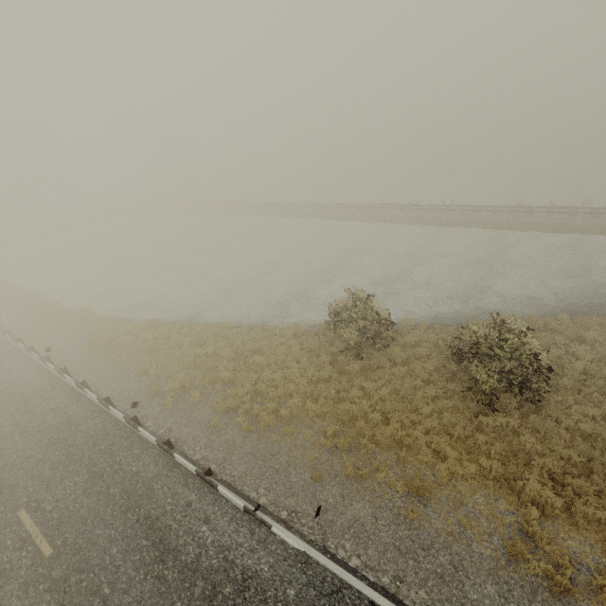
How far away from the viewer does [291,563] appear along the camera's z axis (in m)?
7.49

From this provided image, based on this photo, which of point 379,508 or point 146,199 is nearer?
point 379,508

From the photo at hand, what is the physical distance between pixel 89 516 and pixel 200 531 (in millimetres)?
3580

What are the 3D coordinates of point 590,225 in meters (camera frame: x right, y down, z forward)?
(22.26, -5.98, 23.47)

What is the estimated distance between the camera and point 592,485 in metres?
8.33

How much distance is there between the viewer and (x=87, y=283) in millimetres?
28391

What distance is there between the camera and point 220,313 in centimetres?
1986

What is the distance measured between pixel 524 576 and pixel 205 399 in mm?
11179

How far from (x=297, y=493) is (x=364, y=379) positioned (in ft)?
17.4

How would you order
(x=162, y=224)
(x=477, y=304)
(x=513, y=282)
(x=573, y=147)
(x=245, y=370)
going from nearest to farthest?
(x=245, y=370), (x=477, y=304), (x=513, y=282), (x=162, y=224), (x=573, y=147)

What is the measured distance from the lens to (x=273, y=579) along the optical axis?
23.8 ft

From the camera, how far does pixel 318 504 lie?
8766mm

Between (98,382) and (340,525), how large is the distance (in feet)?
42.5

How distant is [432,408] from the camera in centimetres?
1110

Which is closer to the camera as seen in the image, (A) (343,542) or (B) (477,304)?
(A) (343,542)

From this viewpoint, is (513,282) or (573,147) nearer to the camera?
(513,282)

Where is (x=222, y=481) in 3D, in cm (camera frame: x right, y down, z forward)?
(-257, 567, 962)

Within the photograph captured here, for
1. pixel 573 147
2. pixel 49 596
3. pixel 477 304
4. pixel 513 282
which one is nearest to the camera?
pixel 49 596

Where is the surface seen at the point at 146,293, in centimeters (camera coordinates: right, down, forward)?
(-1277, -81, 2469)
